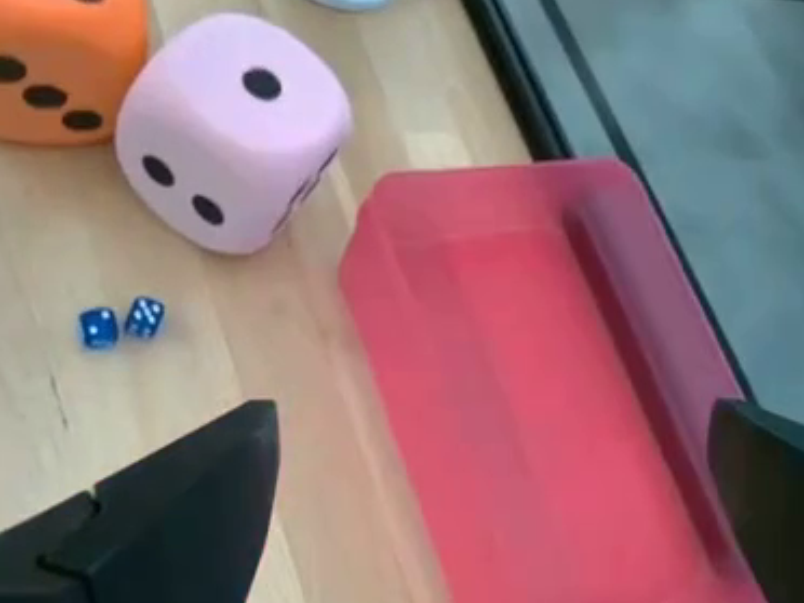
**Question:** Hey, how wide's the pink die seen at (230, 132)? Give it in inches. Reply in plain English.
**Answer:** To fit around the pink die seen at (230, 132), the fingers should spread 3.2 inches.

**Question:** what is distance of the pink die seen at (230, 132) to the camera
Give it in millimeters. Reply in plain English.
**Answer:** The z-distance from the camera to the pink die seen at (230, 132) is 276 millimeters.

